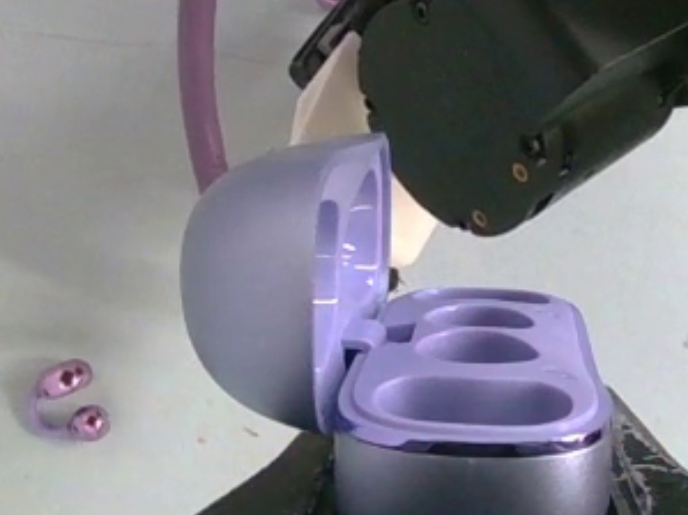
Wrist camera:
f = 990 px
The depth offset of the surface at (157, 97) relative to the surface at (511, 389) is 12.1 inches.
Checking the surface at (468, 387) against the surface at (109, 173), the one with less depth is the surface at (468, 387).
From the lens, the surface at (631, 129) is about 8.6 inches away.
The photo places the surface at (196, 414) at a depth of 14.5 inches.
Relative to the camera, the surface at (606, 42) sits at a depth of 7.5 inches.
